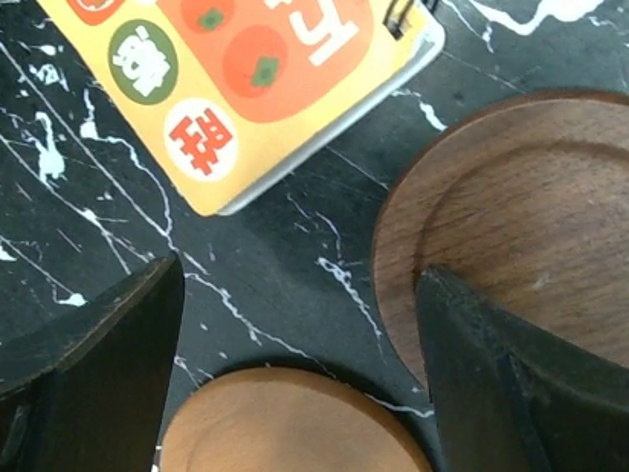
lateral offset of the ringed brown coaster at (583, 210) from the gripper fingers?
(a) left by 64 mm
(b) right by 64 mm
b
